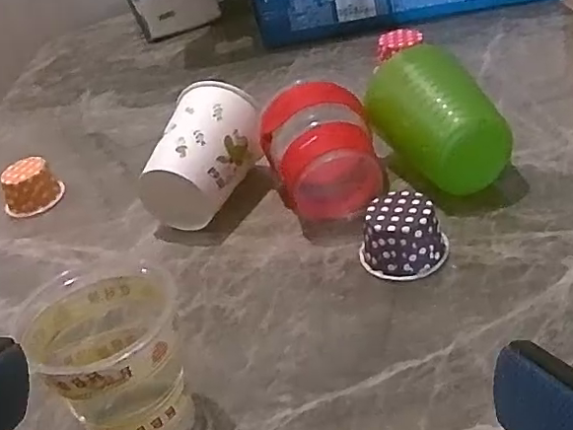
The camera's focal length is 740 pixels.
1. The green plastic cup lands on which side, left or right, if the image is flipped side-to-side?
left
2. After a vertical flip of this frame, where would the green plastic cup appear: left or right?
right
